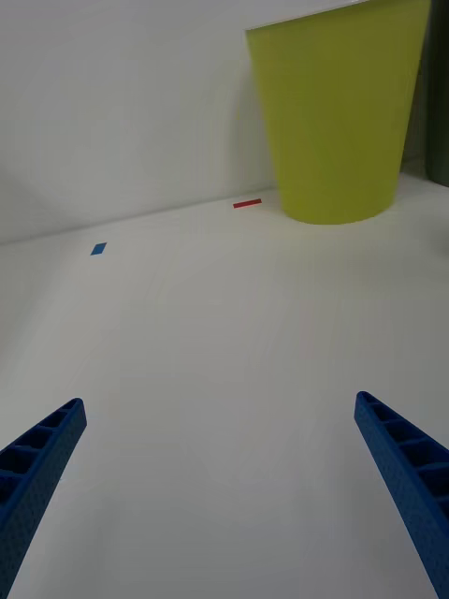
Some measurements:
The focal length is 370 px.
* **pixel of the light green bin:** (335,112)
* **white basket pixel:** white basket not visible
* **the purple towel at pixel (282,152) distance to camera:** not in view
* **closer to viewer the spot at (90,489) vs the spot at (94,90):** the spot at (90,489)
